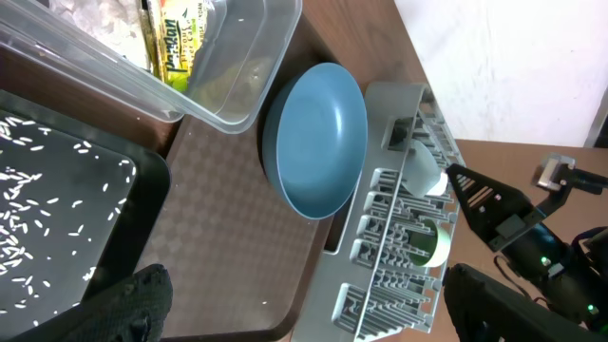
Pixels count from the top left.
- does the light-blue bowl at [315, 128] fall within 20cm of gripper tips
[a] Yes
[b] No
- [b] No
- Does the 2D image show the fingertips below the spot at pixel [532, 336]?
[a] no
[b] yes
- [a] no
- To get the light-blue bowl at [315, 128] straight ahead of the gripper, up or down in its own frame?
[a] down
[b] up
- [a] down
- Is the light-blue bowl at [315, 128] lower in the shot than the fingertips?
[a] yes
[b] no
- [b] no
